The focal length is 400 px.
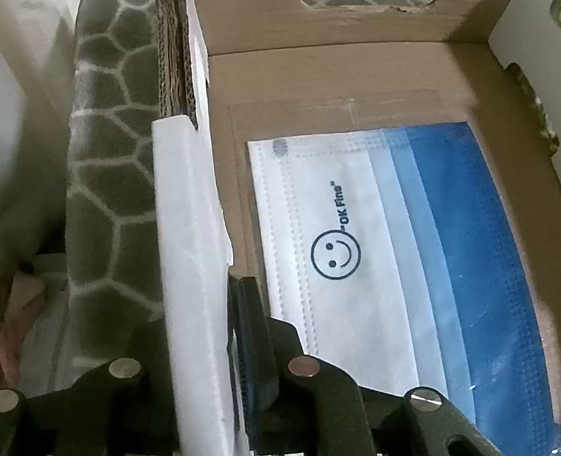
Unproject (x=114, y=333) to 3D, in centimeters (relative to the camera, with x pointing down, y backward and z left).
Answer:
(3.9, -12.8, 5.7)

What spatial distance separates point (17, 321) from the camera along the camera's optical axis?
0.374 metres

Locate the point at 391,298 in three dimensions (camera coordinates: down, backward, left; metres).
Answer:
(0.025, -0.136, -0.040)

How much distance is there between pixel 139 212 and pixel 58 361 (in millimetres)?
332

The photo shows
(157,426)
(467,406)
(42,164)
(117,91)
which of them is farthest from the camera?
(42,164)

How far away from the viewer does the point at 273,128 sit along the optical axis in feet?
0.515

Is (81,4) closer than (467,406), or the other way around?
(467,406)

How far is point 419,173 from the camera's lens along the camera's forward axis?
0.153 metres

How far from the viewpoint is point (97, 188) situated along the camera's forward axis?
0.144 meters

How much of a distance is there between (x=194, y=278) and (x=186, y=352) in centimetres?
1.4

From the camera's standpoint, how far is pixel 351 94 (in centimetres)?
16.4

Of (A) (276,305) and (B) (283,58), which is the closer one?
(A) (276,305)

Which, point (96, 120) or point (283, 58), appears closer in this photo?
point (96, 120)

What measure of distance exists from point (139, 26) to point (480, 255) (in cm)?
18.5

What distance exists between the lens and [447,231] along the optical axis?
0.478 ft

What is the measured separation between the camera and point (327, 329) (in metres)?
0.131

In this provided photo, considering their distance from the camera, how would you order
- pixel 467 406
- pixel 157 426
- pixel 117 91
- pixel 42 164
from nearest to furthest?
pixel 157 426
pixel 467 406
pixel 117 91
pixel 42 164

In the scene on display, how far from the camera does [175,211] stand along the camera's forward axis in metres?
0.078

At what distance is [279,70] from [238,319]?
0.416 feet

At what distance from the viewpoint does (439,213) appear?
148 mm

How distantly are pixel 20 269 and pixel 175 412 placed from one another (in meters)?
0.432

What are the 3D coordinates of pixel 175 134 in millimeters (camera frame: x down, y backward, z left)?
(-21, -84, 23)

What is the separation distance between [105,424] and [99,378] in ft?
0.045
